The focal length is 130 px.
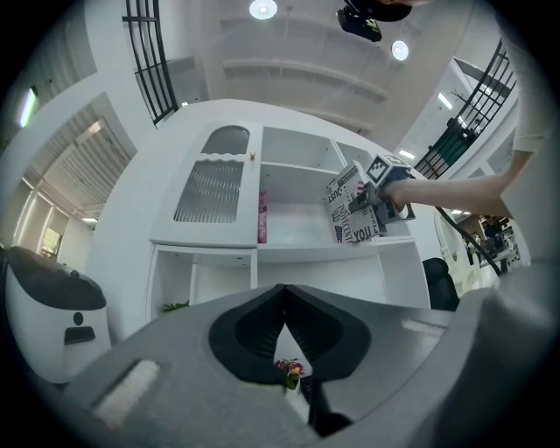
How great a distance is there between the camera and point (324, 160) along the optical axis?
759 mm

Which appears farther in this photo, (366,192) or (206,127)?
(206,127)

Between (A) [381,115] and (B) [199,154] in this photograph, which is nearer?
(B) [199,154]

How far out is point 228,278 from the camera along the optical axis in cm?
52.2

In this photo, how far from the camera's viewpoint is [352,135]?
138.3 cm

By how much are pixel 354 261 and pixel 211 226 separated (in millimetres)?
667

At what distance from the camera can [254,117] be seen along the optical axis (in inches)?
48.34

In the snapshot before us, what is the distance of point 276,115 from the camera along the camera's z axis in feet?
4.429

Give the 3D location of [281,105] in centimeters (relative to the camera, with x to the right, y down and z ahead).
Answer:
(-1.3, -331.0, 303.2)

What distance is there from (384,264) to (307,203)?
0.560 m

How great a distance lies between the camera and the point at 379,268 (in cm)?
62.5

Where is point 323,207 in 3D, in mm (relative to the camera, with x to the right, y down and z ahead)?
(237, -82, 735)

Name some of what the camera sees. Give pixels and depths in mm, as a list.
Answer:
- book (354,215): 380 mm

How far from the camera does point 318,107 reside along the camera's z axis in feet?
9.869

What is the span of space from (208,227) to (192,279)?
34.1 centimetres

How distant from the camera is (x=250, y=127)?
0.556 m

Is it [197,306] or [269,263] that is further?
[269,263]

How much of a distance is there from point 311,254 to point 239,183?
1.090 feet
